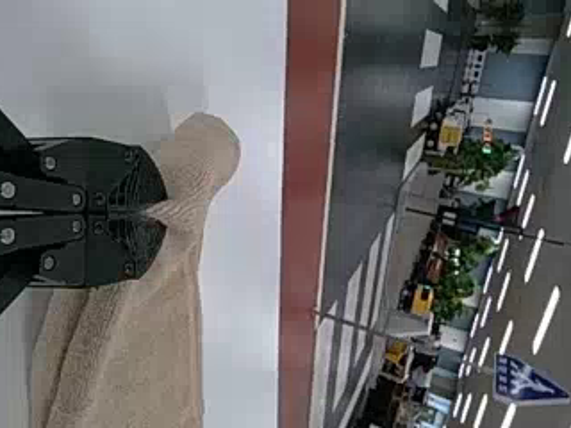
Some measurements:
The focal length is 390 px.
[INFO] camera range to the spot at pixel (537, 90): 12.60m
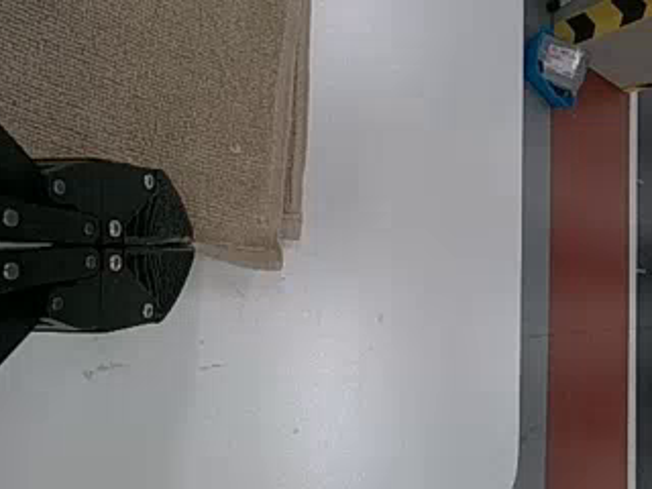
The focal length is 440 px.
[INFO] camera range to the towel at (147, 92): 0.20m
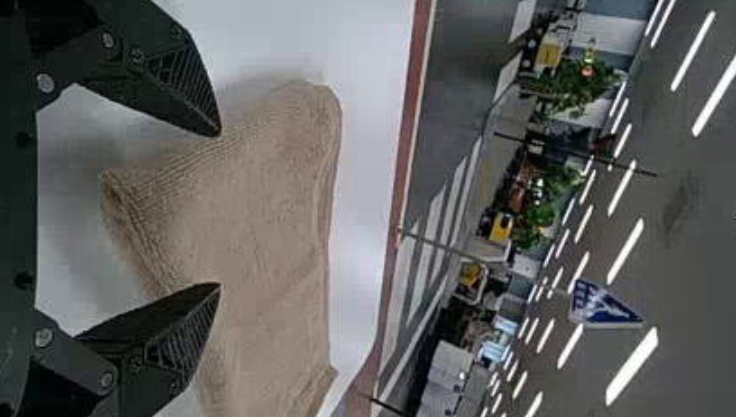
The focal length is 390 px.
[INFO] camera range to the spot at pixel (563, 67): 8.41m
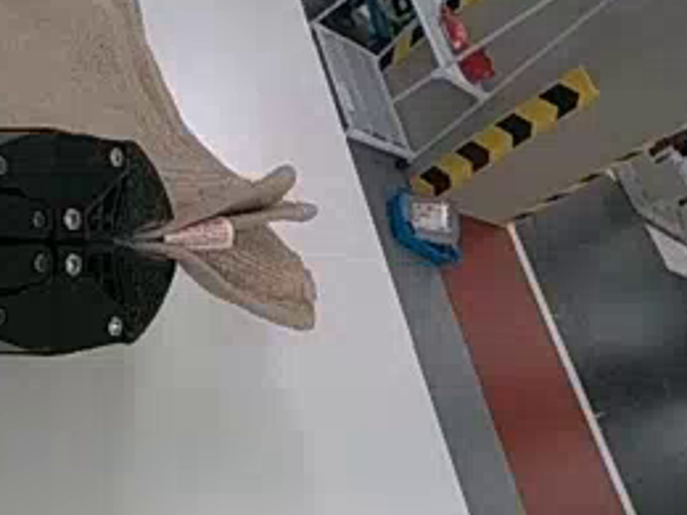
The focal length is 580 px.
[INFO] camera range to the spot at pixel (461, 320): 2.22m
